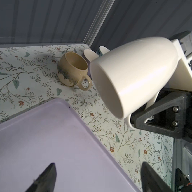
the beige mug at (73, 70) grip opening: 9.9 centimeters
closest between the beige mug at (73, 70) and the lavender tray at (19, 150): The lavender tray
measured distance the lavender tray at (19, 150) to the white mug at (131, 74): 26.6 centimeters
